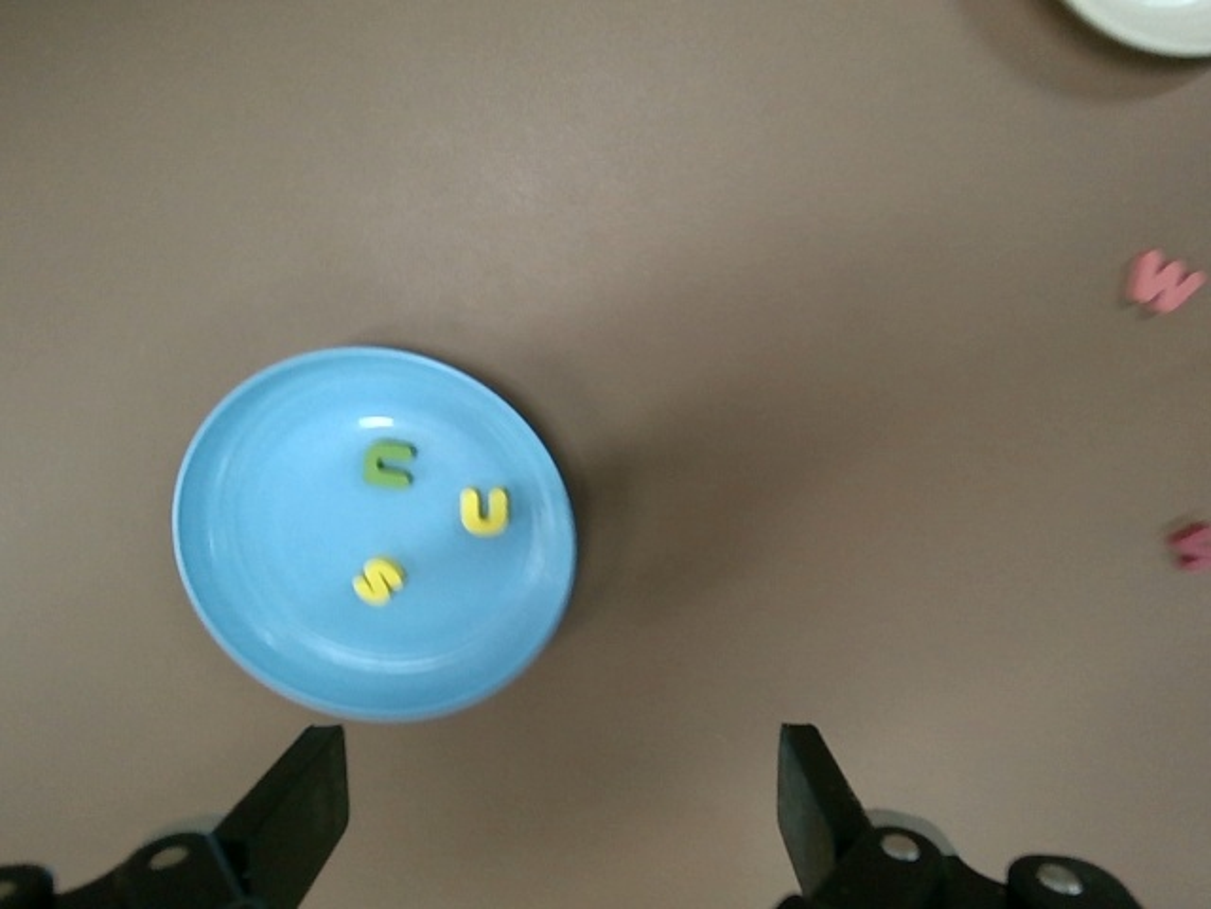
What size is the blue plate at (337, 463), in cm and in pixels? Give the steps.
True size ≈ 19.7 cm
Edges: (175, 534), (574, 534)
Apparent size = 574 - 175 = 399 px
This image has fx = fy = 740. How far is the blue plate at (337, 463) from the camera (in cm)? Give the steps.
Depth = focal length · true size / apparent size = 740 · 19.7 / 399 = 36.5 cm
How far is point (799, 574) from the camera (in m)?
0.408
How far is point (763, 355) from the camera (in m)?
0.375
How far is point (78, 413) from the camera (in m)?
0.362
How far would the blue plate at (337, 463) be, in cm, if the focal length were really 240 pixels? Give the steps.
Depth = focal length · true size / apparent size = 240 · 19.7 / 399 = 11.8 cm
